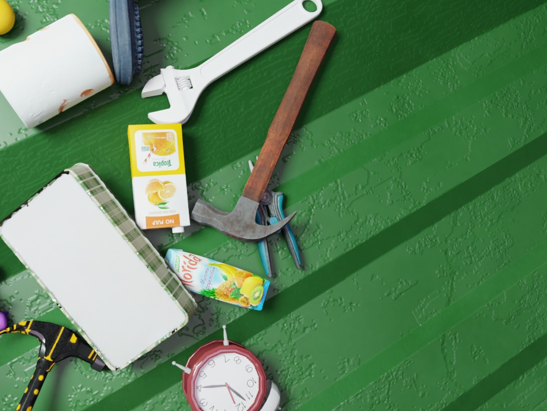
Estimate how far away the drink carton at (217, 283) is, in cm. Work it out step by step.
Opposite edges: (164, 258), (268, 290)
Actual span across the view ≈ 12.6 cm
Apparent span = √((268 - 164)² + (290 - 258)²) = 109 px
Focal length ≈ 540 px
Distance from the camera = focal length × actual span / apparent span = 540 × 12.6 / 109 = 62.4 cm
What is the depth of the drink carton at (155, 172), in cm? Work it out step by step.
Opposite edges: (164, 124), (174, 233)
Actual span across the view ≈ 12.6 cm
Apparent span = √((174 - 164)² + (233 - 124)²) = 109 px
Distance from the camera = focal length × actual span / apparent span = 540 × 12.6 / 109 = 62.4 cm
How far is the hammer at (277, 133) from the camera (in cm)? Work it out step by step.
Opposite edges: (335, 27), (206, 225)
Actual span across the view ≈ 28.9 cm
Apparent span = √((335 - 206)² + (225 - 27)²) = 236 px
Distance from the camera = focal length × actual span / apparent span = 540 × 28.9 / 236 = 66.1 cm
